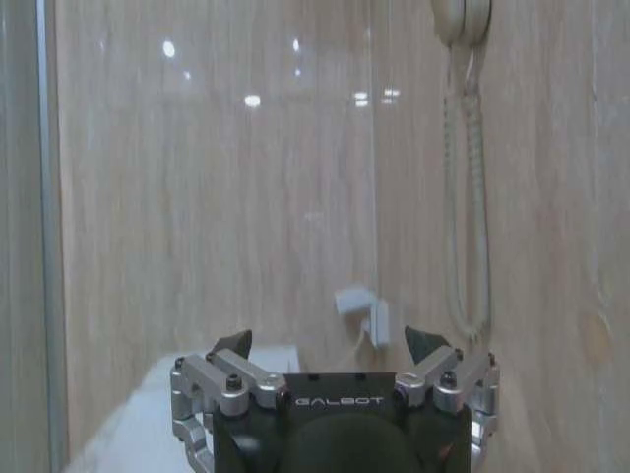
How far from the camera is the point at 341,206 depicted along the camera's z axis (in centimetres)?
71.4

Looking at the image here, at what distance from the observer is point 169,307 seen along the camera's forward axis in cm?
70.7

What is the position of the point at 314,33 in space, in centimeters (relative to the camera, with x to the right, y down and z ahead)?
(-0.7, -34.7, 71.2)

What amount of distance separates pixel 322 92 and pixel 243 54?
186 millimetres

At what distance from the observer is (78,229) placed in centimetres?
70.1

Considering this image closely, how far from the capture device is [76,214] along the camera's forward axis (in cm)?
70.1

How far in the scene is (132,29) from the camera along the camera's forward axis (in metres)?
0.702

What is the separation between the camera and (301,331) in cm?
72.1

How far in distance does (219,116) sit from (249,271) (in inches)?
10.50

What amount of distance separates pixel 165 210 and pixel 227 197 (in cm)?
13.9

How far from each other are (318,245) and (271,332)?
0.181 metres

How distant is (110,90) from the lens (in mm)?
700

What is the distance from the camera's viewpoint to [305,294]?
2.354 ft

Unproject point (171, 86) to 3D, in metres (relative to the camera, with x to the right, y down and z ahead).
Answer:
(-0.325, -0.255, 0.703)

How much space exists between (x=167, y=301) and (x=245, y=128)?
337mm

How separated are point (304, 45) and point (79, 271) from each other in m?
0.632

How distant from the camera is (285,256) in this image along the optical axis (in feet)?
2.347

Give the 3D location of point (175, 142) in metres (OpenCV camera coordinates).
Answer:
(-0.316, -0.161, 0.704)
